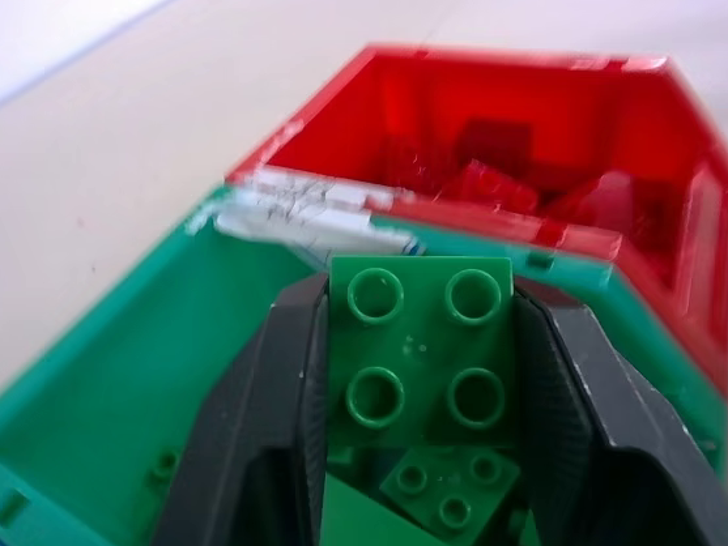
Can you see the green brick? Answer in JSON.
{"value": true}
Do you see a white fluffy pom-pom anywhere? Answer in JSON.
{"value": false}
